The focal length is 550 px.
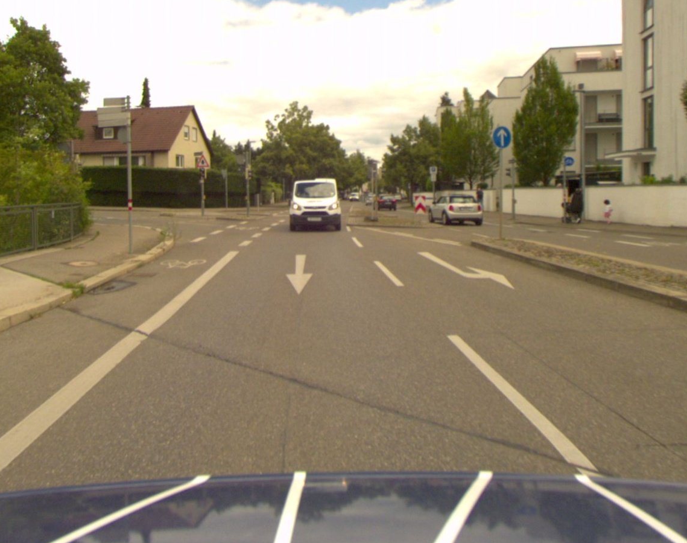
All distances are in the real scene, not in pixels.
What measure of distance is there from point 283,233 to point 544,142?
21.5 metres

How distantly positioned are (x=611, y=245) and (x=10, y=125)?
22.0 m

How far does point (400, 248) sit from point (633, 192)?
43.4 feet

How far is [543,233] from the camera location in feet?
67.3

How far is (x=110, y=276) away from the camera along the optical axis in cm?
1037

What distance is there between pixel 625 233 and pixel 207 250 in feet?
50.0

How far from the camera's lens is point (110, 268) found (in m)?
11.4

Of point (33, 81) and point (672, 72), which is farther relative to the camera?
point (672, 72)

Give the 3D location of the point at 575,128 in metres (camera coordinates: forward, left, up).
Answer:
(35.51, -14.69, 9.25)

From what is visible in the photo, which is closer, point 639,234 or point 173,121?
point 639,234

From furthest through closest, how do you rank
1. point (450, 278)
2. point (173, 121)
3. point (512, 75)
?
1. point (512, 75)
2. point (173, 121)
3. point (450, 278)

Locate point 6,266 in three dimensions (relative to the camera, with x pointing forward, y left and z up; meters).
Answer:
(11.03, 7.08, 0.10)

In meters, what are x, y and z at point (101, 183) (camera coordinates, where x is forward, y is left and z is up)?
(39.25, 18.22, 6.63)

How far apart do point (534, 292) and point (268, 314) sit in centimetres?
416

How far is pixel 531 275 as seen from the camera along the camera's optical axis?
1037 cm

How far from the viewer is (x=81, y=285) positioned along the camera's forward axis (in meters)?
9.16

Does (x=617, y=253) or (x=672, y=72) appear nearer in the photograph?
(x=617, y=253)

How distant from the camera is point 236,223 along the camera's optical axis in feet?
86.6

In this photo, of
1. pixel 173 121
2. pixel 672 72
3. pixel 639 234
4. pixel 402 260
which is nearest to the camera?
pixel 402 260

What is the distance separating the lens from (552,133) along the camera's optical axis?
113 feet

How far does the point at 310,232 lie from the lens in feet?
69.1

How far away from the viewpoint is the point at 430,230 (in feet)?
70.5

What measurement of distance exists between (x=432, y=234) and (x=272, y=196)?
47.0 metres
